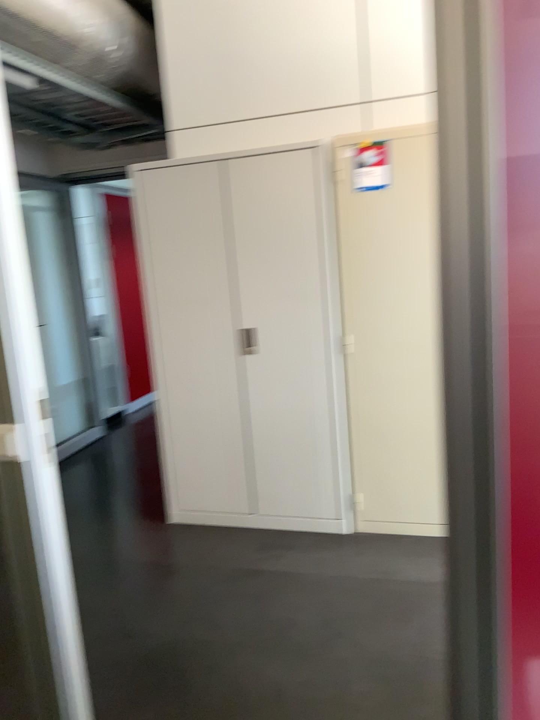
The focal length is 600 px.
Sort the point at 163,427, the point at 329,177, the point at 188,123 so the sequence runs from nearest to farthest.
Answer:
the point at 329,177 → the point at 163,427 → the point at 188,123

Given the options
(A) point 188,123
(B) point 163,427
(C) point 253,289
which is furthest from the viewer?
(A) point 188,123

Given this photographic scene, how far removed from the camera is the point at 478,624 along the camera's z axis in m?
1.16

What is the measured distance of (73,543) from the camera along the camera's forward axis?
3.08 metres

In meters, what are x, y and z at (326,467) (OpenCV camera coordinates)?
(0.27, 0.54, 2.97)

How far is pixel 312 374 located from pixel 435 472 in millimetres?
754

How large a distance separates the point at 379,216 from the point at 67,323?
3135 mm

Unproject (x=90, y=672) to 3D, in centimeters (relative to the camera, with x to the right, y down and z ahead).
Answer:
(-63, 110, 209)

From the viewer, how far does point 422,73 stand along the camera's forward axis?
297 cm

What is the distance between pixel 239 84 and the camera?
3264mm

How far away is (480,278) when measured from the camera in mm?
1052

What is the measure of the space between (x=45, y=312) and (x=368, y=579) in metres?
3.37

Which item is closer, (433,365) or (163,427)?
(433,365)

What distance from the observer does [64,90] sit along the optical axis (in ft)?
10.3

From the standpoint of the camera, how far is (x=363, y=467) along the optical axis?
2.95 metres

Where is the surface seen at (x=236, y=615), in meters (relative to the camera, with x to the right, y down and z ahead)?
(-0.14, 1.02, 2.36)

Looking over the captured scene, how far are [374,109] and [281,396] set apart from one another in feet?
5.14

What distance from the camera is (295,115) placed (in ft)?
10.6

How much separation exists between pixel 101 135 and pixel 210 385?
2218 mm

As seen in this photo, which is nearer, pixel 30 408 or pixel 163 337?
pixel 30 408

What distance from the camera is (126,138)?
428 centimetres

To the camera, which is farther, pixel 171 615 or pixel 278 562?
pixel 278 562

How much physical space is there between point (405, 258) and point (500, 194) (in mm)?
1659
